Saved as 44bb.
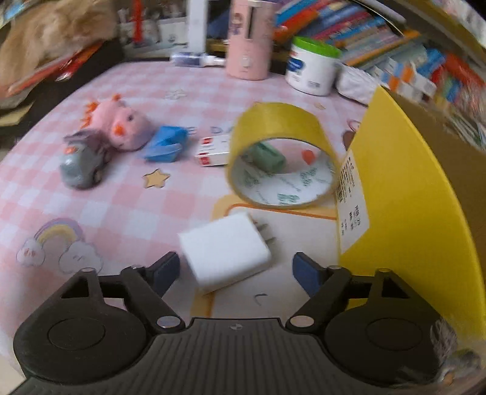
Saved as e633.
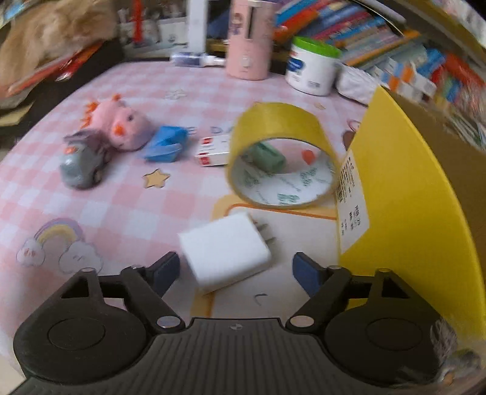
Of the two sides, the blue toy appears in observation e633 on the left.
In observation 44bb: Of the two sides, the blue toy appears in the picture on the left.
